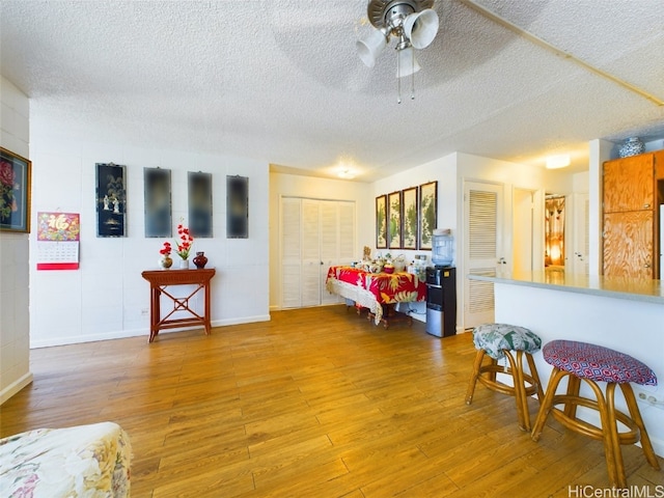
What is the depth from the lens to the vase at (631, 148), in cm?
317.4
